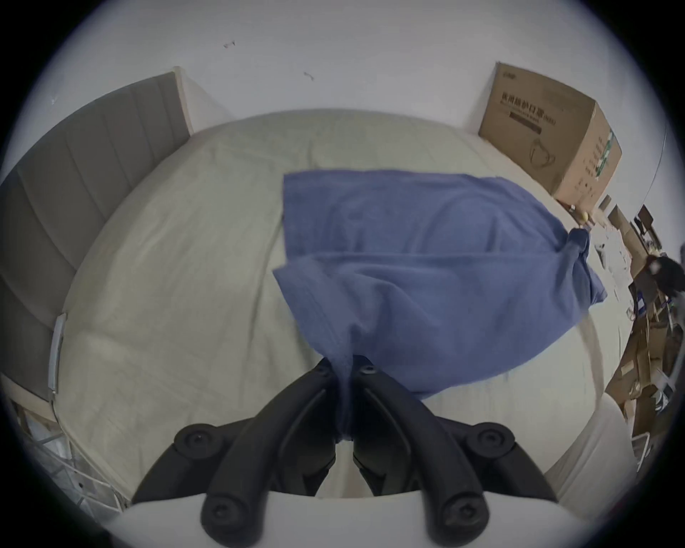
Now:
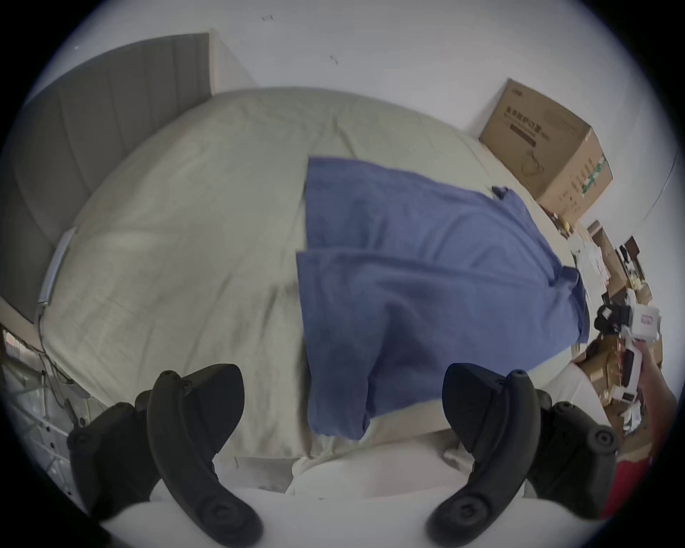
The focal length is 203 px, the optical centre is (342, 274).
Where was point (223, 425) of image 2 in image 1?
on the gripper
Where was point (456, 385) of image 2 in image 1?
on the gripper
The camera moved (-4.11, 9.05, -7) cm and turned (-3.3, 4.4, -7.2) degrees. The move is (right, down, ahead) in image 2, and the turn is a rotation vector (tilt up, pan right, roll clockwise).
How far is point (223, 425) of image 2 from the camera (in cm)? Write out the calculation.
Match in image 1: it moves with the camera, so can't triangulate
Depth by eye ≈ 6.0 cm
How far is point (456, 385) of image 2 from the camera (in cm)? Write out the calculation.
Match in image 1: it moves with the camera, so can't triangulate
Depth by eye ≈ 7.2 cm
